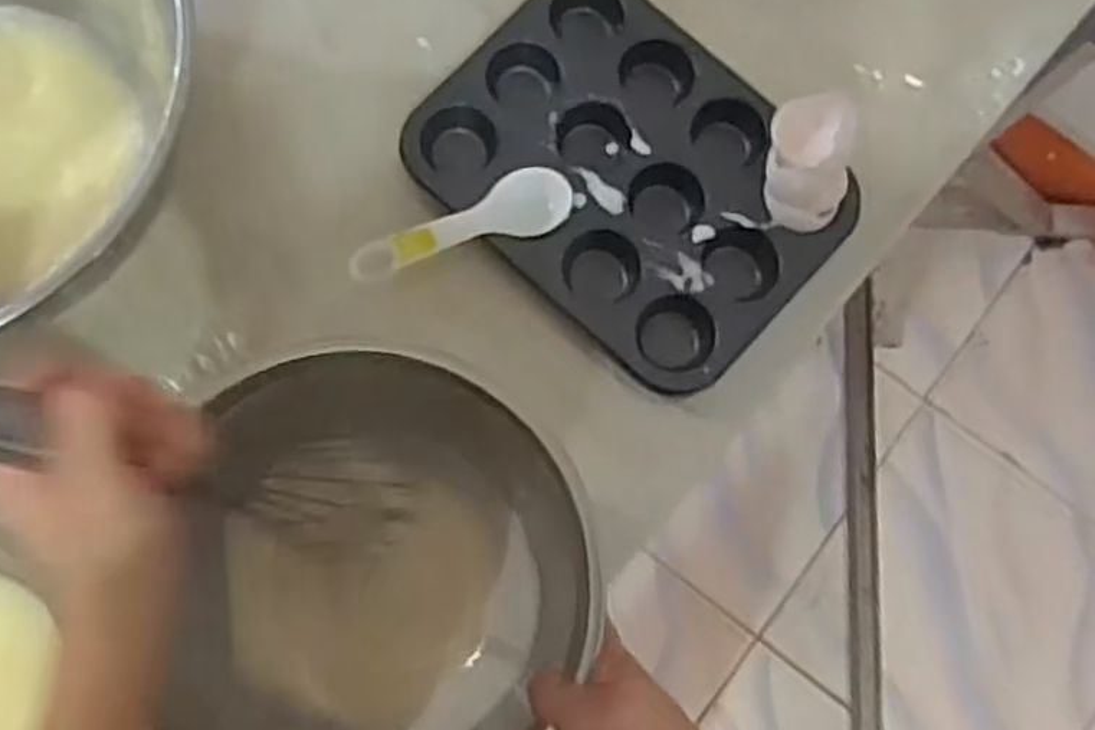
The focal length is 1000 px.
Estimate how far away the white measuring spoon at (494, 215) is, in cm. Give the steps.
Edge pixels: (350, 260), (575, 200)
True span across the line of sight ≈ 14.4 cm
Span in the image = √((575 - 350)² + (260 - 200)²) = 233 px
Depth = focal length · true span / span in the image = 1000 · 14.4 / 233 = 61.8 cm
